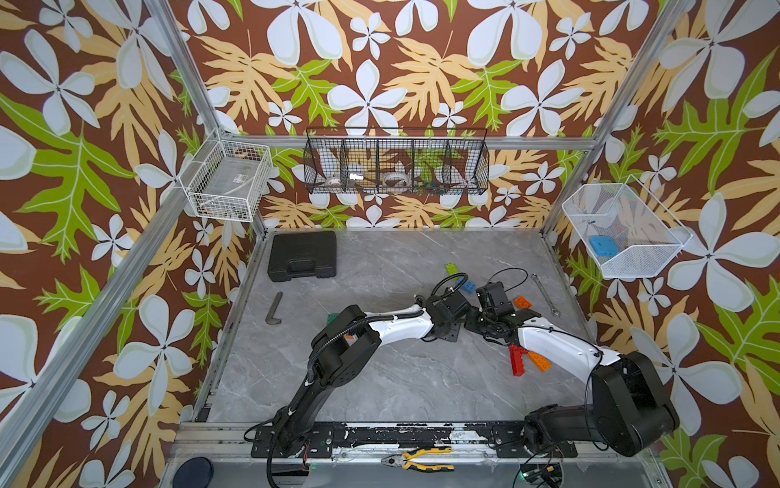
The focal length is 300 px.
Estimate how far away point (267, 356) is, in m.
0.897
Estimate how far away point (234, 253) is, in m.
1.079
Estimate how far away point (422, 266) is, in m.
1.118
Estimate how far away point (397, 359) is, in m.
0.897
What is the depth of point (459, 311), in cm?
74.6
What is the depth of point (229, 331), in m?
1.004
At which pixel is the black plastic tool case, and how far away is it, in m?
(289, 258), 1.059 m
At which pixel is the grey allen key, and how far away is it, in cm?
(269, 319), 96.9 cm
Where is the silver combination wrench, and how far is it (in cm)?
(534, 274), 108.6 cm
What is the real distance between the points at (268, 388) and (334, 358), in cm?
44.1
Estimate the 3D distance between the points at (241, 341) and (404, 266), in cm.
59.9
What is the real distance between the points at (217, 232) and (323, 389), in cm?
67.5
